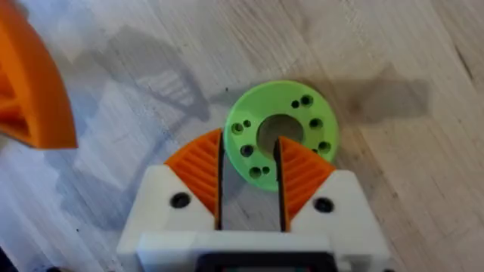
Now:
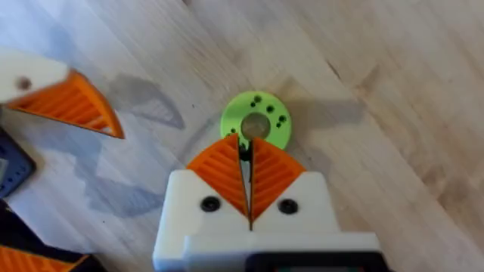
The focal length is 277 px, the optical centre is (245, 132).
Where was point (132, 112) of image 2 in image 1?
[135, 86]
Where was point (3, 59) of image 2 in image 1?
out of view
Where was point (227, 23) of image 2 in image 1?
out of view
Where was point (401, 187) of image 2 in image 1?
out of view
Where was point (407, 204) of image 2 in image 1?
out of view
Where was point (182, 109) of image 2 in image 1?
[209, 93]
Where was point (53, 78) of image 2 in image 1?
out of view
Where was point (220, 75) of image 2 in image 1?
[275, 49]
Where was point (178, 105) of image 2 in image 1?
[205, 85]
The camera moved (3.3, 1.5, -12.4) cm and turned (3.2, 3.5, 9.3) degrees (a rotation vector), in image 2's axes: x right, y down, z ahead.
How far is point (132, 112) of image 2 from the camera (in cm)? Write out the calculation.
In image 1: (135, 86)
Lens distortion: small
With the camera's turn undone = (135, 86) rotated by (-3.2, -3.5, -9.3) degrees = (111, 121)
Disparity in x = 111 - 132 = -21 px
Pixels from centre = 111 - 245 = -134 px
Depth = (focal length · move right - pixels from centre · move ahead) / disparity = (277 · 3.3 - (-134) · (-12.4)) / (-21) = (914.1 - 1661.6) / (-21) = -747.5 / (-21) = 35.6 cm
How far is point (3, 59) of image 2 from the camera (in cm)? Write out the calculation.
In image 1: out of view, so can't triangulate
Depth by eye ≈ 18.7 cm
